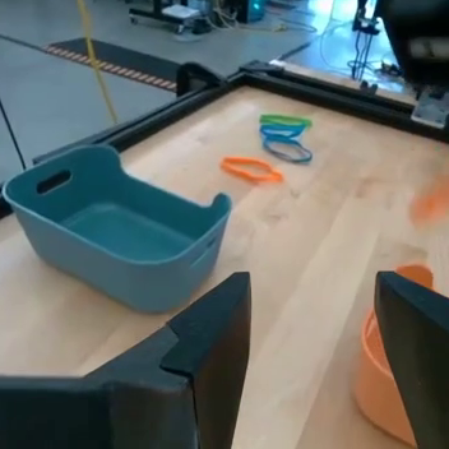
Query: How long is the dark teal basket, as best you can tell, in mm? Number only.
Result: 162
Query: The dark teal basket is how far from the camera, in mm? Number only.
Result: 352
